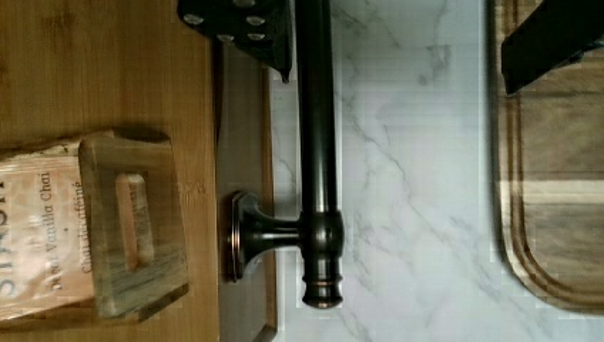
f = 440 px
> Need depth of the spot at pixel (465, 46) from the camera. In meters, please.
Somewhere near 0.319 m.
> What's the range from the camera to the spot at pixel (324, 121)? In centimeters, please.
It's roughly 25.5 cm from the lens.
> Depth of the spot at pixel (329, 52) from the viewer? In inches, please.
Maybe 10.1 in.
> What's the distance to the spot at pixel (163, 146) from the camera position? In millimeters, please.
Looks like 212 mm.
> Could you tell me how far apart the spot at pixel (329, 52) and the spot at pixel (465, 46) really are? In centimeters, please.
Just about 12.0 cm.
